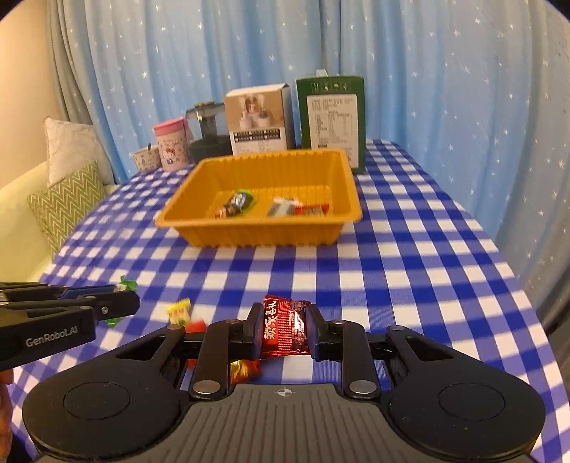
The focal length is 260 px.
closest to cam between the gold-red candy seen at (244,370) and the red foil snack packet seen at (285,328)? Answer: The red foil snack packet
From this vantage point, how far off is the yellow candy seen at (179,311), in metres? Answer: 0.28 metres
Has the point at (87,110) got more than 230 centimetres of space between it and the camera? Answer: No
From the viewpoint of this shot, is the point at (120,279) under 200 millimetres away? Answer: No
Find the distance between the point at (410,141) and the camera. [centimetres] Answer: 73 centimetres
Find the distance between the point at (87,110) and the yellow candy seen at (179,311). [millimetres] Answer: 1568 millimetres
